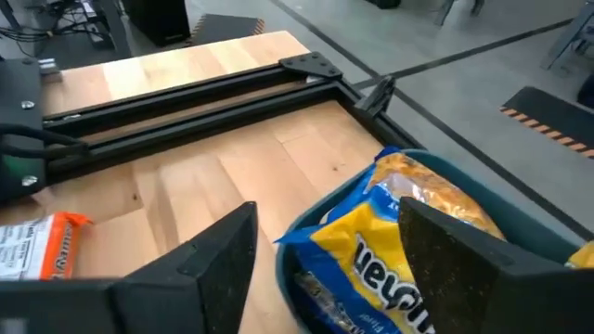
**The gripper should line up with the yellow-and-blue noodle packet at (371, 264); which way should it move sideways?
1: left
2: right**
2

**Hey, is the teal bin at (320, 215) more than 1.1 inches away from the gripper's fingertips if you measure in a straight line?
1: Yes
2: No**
1

